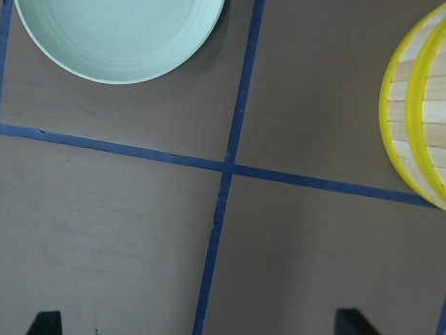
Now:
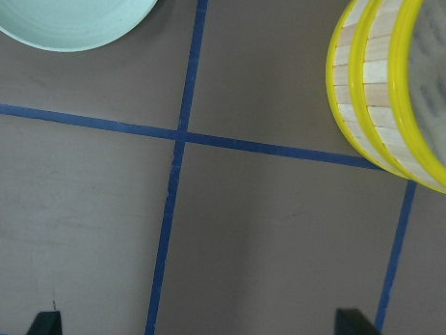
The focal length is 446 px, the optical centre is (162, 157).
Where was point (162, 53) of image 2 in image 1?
[211, 85]
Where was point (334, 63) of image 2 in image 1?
[389, 98]
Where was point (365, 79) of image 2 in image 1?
[424, 118]
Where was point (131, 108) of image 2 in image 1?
[179, 139]
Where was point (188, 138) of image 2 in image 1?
[235, 170]
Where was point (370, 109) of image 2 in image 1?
[429, 149]
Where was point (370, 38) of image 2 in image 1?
[430, 76]
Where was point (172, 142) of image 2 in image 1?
[219, 174]
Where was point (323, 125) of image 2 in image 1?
[375, 161]
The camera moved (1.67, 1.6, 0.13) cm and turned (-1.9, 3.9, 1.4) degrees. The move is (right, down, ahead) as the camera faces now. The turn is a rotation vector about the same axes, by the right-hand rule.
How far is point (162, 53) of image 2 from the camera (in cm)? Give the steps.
Same point in image 1: (211, 85)
Lens distortion: small
Corrected for the turn = (211, 85) rotated by (1.9, -3.9, -1.4) degrees = (179, 69)
Disparity in x = 179 - 162 = 17 px
Pixels from centre = 179 - 162 = 17 px
Depth = (focal length * move right - pixels from centre * move ahead) / disparity = (446 * 1.67 - 17 * 0.13) / 17 = (744.82 - 2.21) / 17 = 742.61 / 17 = 43.7 cm
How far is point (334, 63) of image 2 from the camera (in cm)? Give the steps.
Same point in image 1: (389, 98)
Lens distortion: small
Corrected for the turn = (389, 98) rotated by (1.9, -3.9, -1.4) degrees = (351, 80)
Disparity in x = 351 - 334 = 17 px
Pixels from centre = 351 - 162 = 189 px
Depth = (focal length * move right - pixels from centre * move ahead) / disparity = (446 * 1.67 - 189 * 0.13) / 17 = (744.82 - 24.57) / 17 = 720.25 / 17 = 42.4 cm
